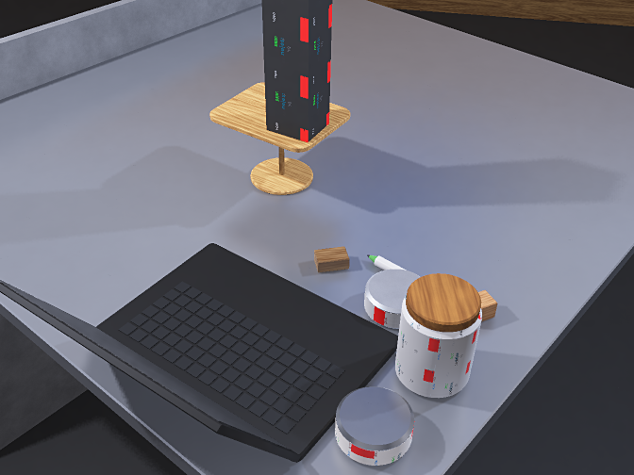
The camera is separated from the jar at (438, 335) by 30.5 inches.
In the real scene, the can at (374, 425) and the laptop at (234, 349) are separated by 8.1 inches, point to point.
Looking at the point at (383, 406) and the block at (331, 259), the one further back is the block at (331, 259).
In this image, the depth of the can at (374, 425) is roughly 30.2 inches.
